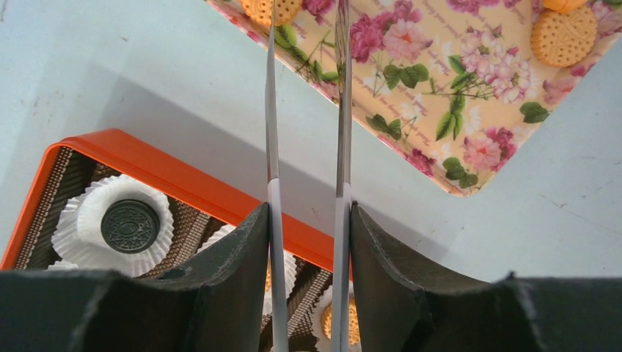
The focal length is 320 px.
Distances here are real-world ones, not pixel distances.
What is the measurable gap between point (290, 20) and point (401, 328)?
231mm

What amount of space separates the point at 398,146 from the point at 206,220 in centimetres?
16.3

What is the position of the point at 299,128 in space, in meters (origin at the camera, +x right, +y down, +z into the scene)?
(-0.012, -0.040, 0.266)

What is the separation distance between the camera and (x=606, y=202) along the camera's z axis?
29.9 centimetres

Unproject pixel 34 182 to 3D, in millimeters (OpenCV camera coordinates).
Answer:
(-185, 4, 207)

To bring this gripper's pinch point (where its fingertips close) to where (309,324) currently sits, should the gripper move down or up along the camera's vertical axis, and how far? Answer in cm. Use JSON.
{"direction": "down", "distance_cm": 12.3}

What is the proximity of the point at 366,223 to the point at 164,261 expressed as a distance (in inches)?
8.99

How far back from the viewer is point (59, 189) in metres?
0.227

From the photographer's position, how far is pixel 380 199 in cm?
28.6

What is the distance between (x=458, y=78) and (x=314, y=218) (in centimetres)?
17.0

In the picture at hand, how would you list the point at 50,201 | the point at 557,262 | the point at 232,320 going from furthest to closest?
1. the point at 557,262
2. the point at 50,201
3. the point at 232,320

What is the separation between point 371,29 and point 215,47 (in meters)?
0.122

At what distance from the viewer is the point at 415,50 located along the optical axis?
0.250 meters

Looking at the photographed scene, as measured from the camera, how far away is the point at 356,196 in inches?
11.21

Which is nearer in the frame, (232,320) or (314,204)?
(232,320)

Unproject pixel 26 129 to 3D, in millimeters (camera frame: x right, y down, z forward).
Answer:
(-233, -38, 253)

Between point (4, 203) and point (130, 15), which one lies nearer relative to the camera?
point (130, 15)

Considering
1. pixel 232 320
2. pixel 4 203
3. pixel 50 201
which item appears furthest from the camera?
pixel 4 203

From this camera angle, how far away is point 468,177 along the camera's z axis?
0.280 meters

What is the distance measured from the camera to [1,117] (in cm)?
24.9

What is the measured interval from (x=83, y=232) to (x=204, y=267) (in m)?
0.251

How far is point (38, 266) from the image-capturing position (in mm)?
253

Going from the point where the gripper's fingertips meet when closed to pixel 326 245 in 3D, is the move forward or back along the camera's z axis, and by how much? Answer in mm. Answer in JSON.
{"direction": "forward", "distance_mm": 120}

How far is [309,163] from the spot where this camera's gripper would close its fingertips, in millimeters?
128

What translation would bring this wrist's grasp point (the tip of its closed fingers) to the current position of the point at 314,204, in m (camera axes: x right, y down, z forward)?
(0.002, 0.008, 0.135)

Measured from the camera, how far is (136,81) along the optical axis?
248 mm

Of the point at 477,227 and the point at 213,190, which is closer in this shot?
the point at 213,190
